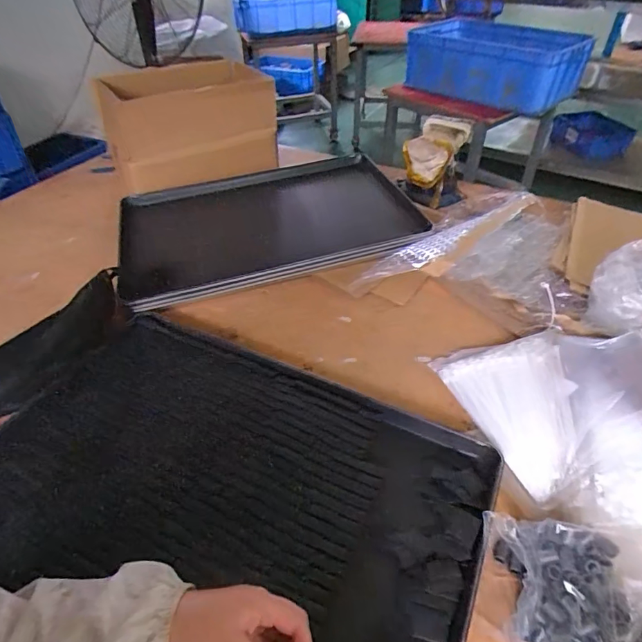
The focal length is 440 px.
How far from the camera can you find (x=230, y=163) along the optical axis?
3.688 ft

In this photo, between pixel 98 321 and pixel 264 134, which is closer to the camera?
pixel 98 321

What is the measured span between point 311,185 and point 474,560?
0.864 metres

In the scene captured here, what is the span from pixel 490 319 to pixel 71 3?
7.113 feet

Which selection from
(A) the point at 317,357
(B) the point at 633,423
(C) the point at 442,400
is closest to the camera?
(B) the point at 633,423

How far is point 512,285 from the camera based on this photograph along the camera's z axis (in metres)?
0.764

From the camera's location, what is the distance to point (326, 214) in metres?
1.106

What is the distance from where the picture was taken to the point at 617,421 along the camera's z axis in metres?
0.536

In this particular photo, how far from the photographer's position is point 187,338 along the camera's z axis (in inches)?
28.06

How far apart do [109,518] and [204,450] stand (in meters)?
0.125

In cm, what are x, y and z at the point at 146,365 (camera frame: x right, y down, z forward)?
(-25.7, 6.6, 64.7)

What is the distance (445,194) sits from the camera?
43.42 inches

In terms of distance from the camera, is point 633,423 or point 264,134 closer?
point 633,423

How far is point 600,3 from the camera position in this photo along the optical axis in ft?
6.423

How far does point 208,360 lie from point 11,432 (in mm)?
263

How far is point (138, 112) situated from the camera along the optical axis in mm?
992

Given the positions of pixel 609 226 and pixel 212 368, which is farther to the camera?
pixel 609 226

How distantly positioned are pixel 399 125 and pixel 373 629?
2.474 m

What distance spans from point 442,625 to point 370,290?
1.693 feet

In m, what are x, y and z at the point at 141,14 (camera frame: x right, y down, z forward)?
(-0.848, -1.446, 2.078)

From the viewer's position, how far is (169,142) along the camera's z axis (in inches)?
41.59

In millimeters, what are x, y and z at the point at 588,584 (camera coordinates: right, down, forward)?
(260, 256, 428)

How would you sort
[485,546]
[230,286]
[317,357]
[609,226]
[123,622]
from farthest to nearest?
[609,226] → [230,286] → [317,357] → [485,546] → [123,622]
